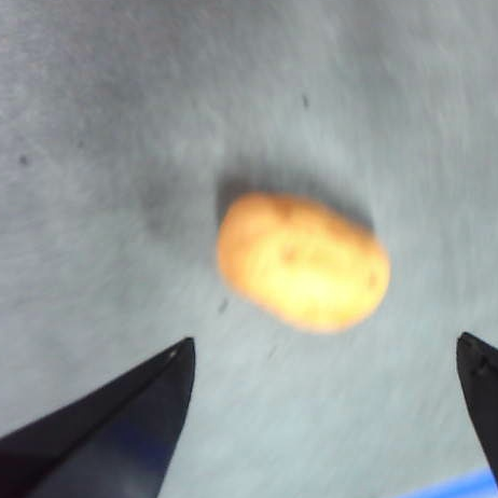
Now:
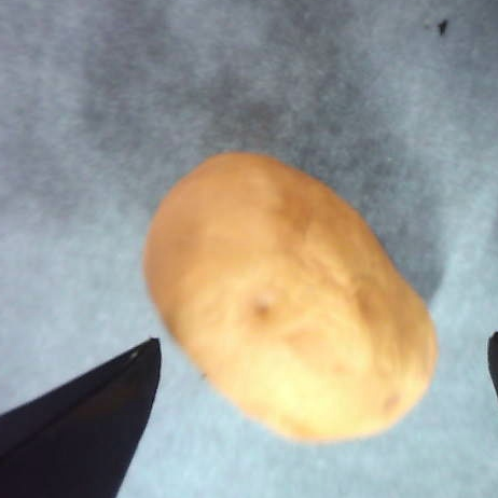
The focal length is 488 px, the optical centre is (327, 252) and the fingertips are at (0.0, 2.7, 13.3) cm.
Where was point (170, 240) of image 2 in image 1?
[230, 248]
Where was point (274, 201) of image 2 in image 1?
[272, 206]
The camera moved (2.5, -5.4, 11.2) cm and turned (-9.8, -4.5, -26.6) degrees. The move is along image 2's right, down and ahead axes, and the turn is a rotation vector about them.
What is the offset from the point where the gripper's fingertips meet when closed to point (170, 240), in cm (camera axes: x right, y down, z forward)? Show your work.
Same point in image 1: (230, 248)
Lens distortion: small
Corrected for the turn = (230, 248) rotated by (9.8, 4.5, 26.6) degrees = (298, 132)
Shift in x = 298 - 170 = 128 px
Pixels from centre = 298 - 327 = -29 px
Depth = (focal length * move right - pixels from centre * move ahead) / shift = (488 * 2.5 - (-29) * 11.2) / 128 = (1220 - (-324.8)) / 128 = 1544.8 / 128 = 12.1 cm
Right of the camera = (x - centre x) * depth / focal length = (170 - 327) * 12.1 / 488 = -3.9 cm
Down from the camera = (y - centre y) * depth / focal length = (240 - 252) * 12.1 / 488 = -0.3 cm
From the fingertips = (right, down, depth) - fingertips = (-3.9, -0.3, 12.1) - (0.0, 2.7, 13.3) = (-3.9, -3.0, -1.2) cm
If I closed now, would that point be between the fingertips? no
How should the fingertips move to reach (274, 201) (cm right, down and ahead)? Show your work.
Same point in image 1: (272, 206)
Lens distortion: small
Corrected for the turn = (272, 206) rotated by (9.8, 4.5, 26.6) degrees = (355, 111)
Shift in y = 111 - 201 = -90 px
Pixels from centre = 111 - 252 = -141 px
Depth = (focal length * move down - pixels from centre * move ahead) / shift = (488 * (-5.4) - (-141) * 11.2) / (-90) = (-2635.2 - (-1579.2)) / (-90) = -1056 / (-90) = 11.7 cm
Right of the camera = (x - centre x) * depth / focal length = (274 - 327) * 11.7 / 488 = -1.3 cm
Down from the camera = (y - centre y) * depth / focal length = (201 - 252) * 11.7 / 488 = -1.2 cm
From the fingertips = (right, down, depth) - fingertips = (-1.3, -1.2, 11.7) - (0.0, 2.7, 13.3) = (-1.3, -3.9, -1.6) cm
If I closed now, would that point be between the fingertips? no
